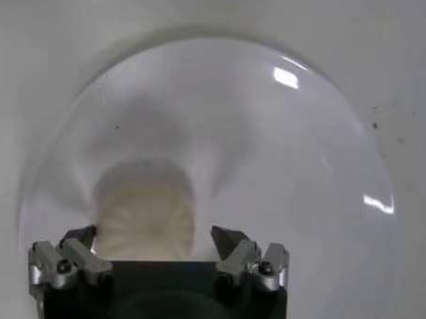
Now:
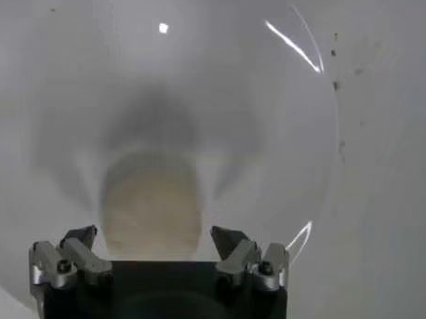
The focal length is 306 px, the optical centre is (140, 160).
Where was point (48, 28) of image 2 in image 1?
[114, 144]
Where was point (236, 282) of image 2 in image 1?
on the gripper
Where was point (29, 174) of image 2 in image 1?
hidden
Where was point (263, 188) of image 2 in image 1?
[327, 265]
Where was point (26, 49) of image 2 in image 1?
[95, 166]
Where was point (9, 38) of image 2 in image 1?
[80, 159]
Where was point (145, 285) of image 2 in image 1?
on the gripper
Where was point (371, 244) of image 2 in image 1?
out of view
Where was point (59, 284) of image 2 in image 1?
on the gripper
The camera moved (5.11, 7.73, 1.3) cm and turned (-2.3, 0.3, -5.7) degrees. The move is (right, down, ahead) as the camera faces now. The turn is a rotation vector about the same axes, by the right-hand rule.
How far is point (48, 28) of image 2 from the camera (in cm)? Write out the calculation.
In image 1: (114, 144)
Lens distortion: small
With the camera's turn undone = (114, 144) rotated by (2.3, -0.3, 5.7) degrees = (115, 129)
Disparity in y = 129 − 28 = 101 px
Pixels from centre = 129 − 160 = -31 px
Depth = (focal length × move down − pixels from centre × move ahead) / disparity = (306 × 7.73 − (-31) × 1.3) / 101 = (2365.38 − (-40.3)) / 101 = 2405.68 / 101 = 23.8 cm
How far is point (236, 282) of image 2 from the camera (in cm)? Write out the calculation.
In image 1: it moves with the camera, so can't triangulate
Estimated depth ≈ 14.4 cm
